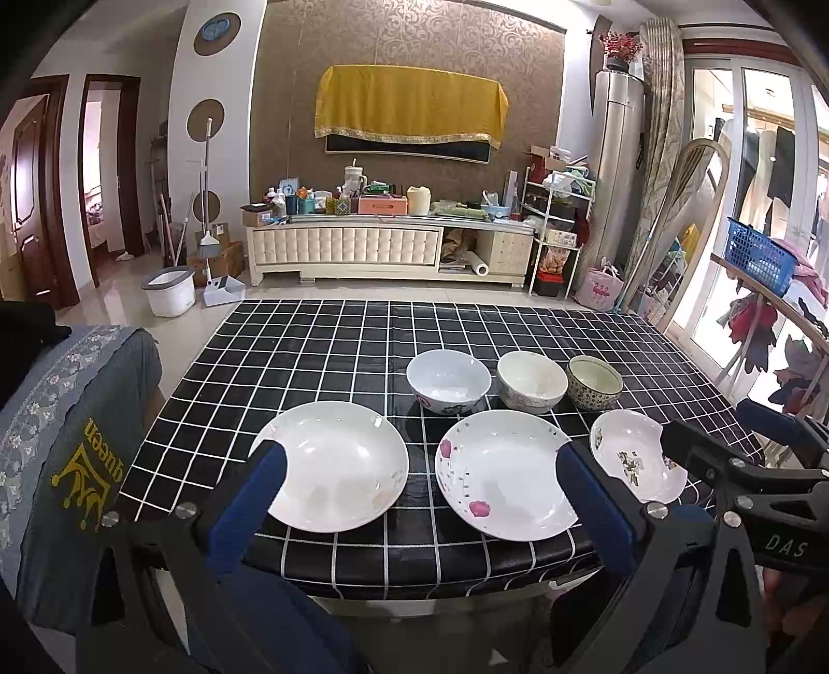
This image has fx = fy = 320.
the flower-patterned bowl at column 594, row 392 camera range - 16.5 inches.
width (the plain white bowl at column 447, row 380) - 4.5 inches.
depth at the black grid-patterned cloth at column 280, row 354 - 20.4 inches.
